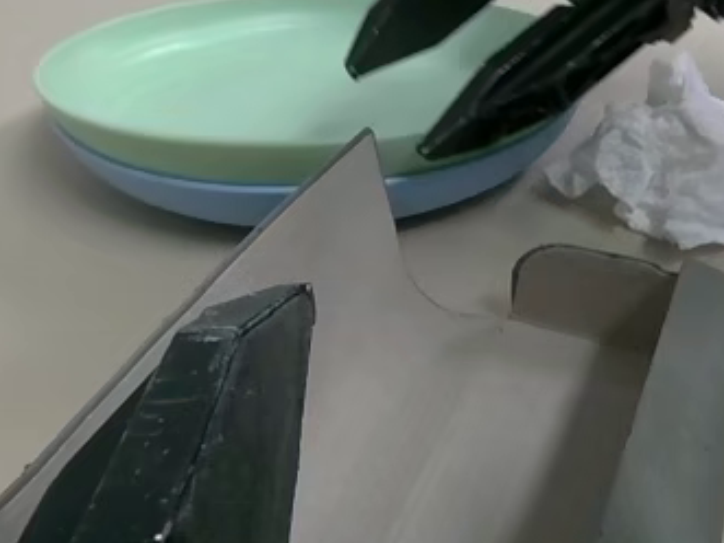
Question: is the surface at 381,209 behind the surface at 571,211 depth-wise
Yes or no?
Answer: no

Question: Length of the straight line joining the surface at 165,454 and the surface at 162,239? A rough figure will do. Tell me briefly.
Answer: Straight line: 201 millimetres.

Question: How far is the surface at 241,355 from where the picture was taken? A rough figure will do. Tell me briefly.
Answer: Approximately 79 millimetres.

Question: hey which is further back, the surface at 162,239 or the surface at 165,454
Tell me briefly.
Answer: The surface at 162,239 lies farther out.

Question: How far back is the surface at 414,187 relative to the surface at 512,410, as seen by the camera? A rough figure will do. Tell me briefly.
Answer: It's 48 millimetres deeper.

